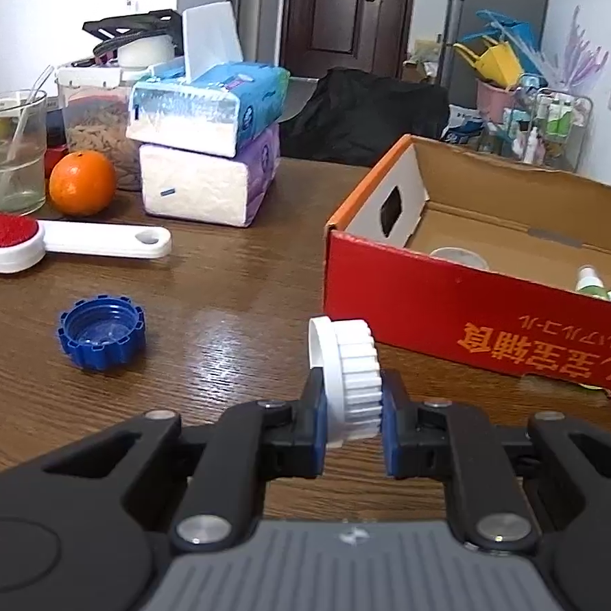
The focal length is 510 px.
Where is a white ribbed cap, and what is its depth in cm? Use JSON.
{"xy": [341, 348], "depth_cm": 13.6}
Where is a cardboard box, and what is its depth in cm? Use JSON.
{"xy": [516, 317], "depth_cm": 28.1}
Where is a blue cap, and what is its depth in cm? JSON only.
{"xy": [109, 342], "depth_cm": 26.1}
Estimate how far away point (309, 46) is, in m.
4.517
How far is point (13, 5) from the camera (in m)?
2.331
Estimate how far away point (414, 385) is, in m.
0.292
